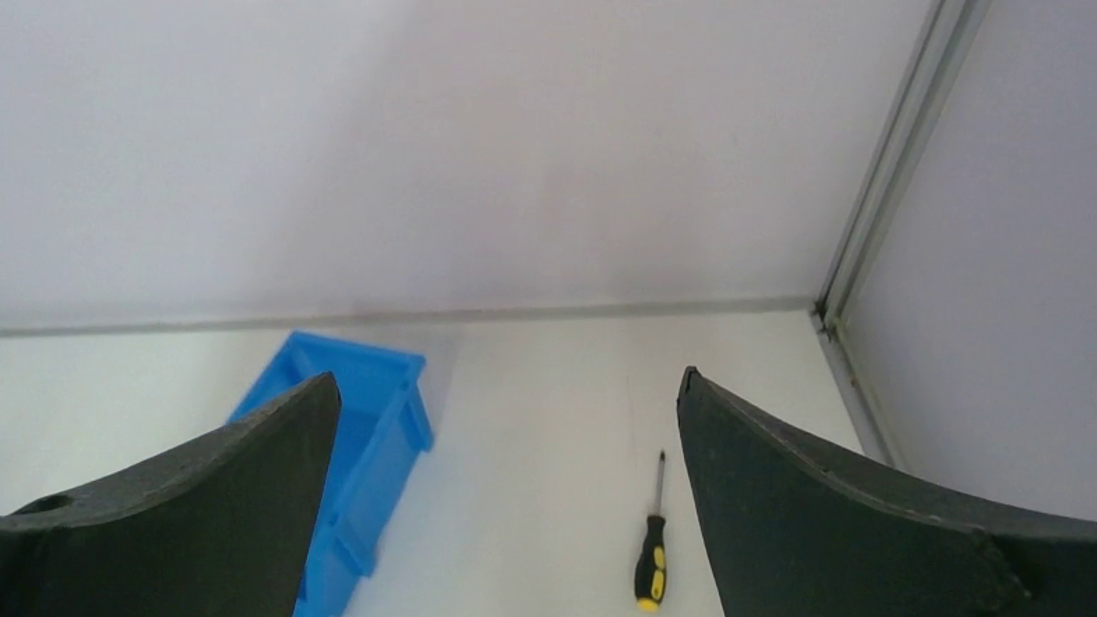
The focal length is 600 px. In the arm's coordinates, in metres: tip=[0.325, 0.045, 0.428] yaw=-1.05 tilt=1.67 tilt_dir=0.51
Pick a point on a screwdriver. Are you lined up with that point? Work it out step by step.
Screwdriver: at (652, 562)
Where the gripper would land, going straight down: below the image
Offset right in the image ≈ 0.080 m
Offset up in the image ≈ 0.111 m
Image right, in the arm's axes = (cos(yaw), sin(yaw)) = (cos(-1.05), sin(-1.05)) = (0.498, -0.867)
Image up, in the arm's axes = (-sin(yaw), cos(yaw)) = (0.867, 0.498)
Move = offset right * image right + offset up * image up = 0.080 * (0.498, -0.867) + 0.111 * (0.867, 0.498) = (0.136, -0.014) m
Target = tip + move = (0.325, 0.045) + (0.136, -0.014) = (0.461, 0.031) m
Distance to move = sqrt(0.136^2 + (-0.014)^2) = 0.137 m
Lined up (within 0.02 m)? 0.137 >= 0.02, so no
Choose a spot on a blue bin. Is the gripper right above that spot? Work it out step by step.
Blue bin: at (383, 434)
Where the gripper would land, going straight down: below the image
Offset right in the image ≈ -0.143 m
Offset up in the image ≈ 0.199 m
Image right, in the arm's axes = (cos(yaw), sin(yaw)) = (cos(-1.05), sin(-1.05)) = (0.498, -0.867)
Image up, in the arm's axes = (-sin(yaw), cos(yaw)) = (0.867, 0.498)
Move = offset right * image right + offset up * image up = -0.143 * (0.498, -0.867) + 0.199 * (0.867, 0.498) = (0.101, 0.223) m
Target = tip + move = (0.325, 0.045) + (0.101, 0.223) = (0.426, 0.268) m
Distance to move = sqrt(0.101^2 + 0.223^2) = 0.245 m
Lined up (within 0.02 m)? 0.245 >= 0.02, so no
